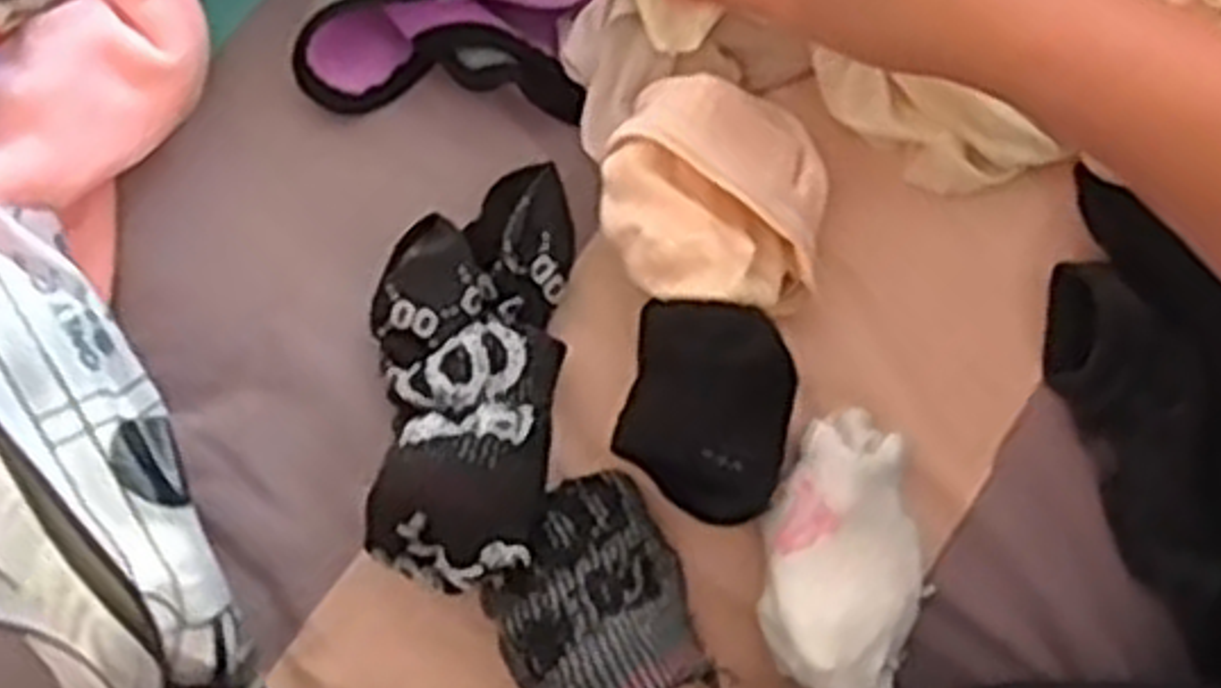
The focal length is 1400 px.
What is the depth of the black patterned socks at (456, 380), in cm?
50.5
